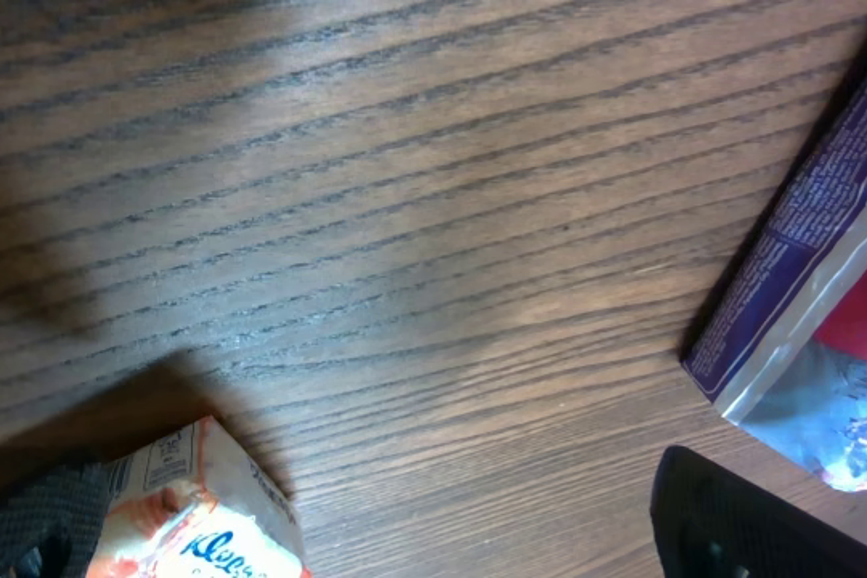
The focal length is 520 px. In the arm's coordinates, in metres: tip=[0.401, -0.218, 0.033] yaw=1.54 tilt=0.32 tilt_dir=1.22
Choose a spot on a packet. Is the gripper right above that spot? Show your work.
Packet: pixel (201, 519)
Going straight down, the gripper lands at: (317, 346)
Gap right in the picture ~ -0.031 m
Gap up in the picture ~ -0.021 m
Picture right, in the arm's axes = (cos(yaw), sin(yaw)) = (cos(1.54), sin(1.54)) = (0.031, 1.000)
Picture up, in the arm's axes = (-sin(yaw), cos(yaw)) = (-1.000, 0.031)
Move = gap right * picture right + gap up * picture up = -0.031 * (0.031, 1.000) + (-0.021) * (-1.000, 0.031) = (0.020, -0.032) m
Target = tip + move = (0.401, -0.218) + (0.020, -0.032) = (0.421, -0.250) m
Length of the move = sqrt(0.020**2 + (-0.032)**2) = 0.038 m
Lined up (within 0.02 m)? 0.038 >= 0.02, so no
